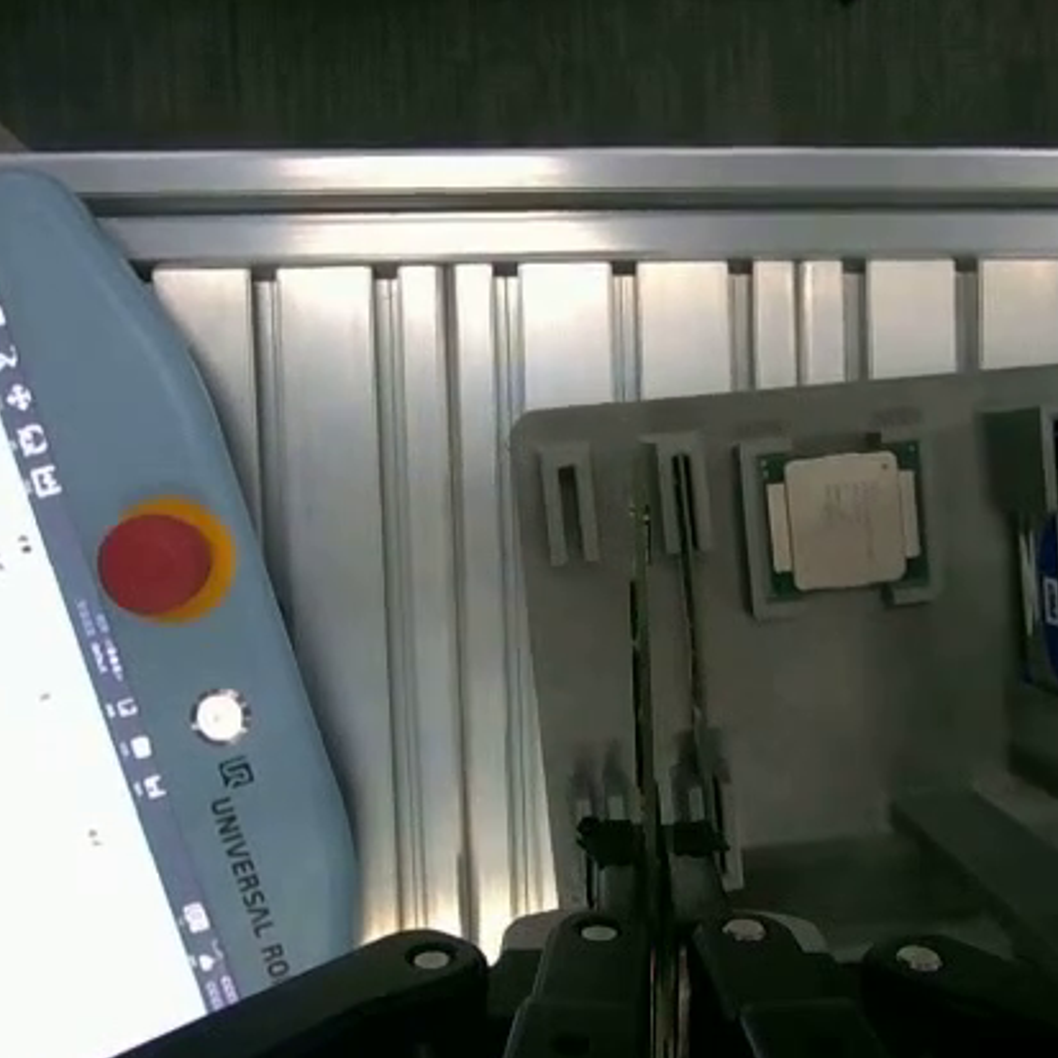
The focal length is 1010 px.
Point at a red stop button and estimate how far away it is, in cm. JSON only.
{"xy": [157, 557], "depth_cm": 28.2}
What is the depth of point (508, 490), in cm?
34.1
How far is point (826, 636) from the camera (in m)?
0.343
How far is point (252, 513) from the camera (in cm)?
33.2
